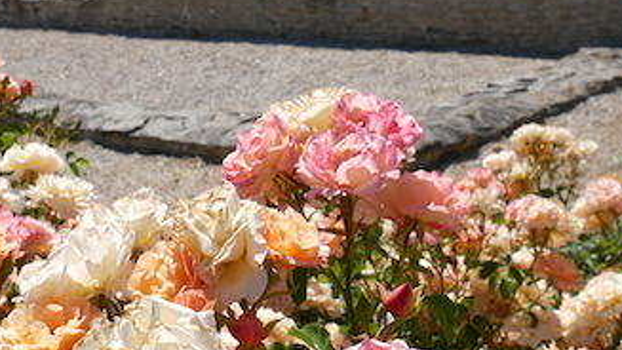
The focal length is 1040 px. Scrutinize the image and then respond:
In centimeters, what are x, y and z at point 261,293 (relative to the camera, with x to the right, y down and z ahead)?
(-6, 14, 122)

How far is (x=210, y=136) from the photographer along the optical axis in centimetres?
603

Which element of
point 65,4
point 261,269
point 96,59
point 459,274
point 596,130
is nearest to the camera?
point 261,269

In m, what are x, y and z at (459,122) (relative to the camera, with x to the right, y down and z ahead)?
(0.85, -0.30, 5.97)

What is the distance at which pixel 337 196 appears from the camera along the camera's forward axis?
1500 millimetres

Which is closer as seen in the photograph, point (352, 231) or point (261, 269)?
point (261, 269)

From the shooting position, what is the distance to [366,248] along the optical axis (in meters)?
1.69

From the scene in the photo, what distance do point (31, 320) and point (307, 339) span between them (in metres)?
0.39

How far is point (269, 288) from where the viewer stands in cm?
133

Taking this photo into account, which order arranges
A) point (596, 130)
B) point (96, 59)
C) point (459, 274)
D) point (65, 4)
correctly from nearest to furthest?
point (459, 274)
point (596, 130)
point (96, 59)
point (65, 4)

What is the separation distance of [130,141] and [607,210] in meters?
4.10

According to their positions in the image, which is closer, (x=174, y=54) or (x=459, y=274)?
(x=459, y=274)

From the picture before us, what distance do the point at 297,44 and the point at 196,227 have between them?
8.77 metres

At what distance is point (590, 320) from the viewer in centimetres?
218

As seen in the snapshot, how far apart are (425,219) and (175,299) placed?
0.50 m

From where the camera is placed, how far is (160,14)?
1106 centimetres

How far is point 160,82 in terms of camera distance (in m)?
8.59

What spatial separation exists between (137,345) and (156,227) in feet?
1.19

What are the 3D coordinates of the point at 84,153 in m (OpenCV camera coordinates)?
(-1.38, -0.13, 6.28)

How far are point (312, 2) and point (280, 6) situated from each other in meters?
0.40

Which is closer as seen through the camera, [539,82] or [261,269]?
[261,269]

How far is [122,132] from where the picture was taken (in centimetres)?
635

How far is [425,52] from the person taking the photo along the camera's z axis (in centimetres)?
913
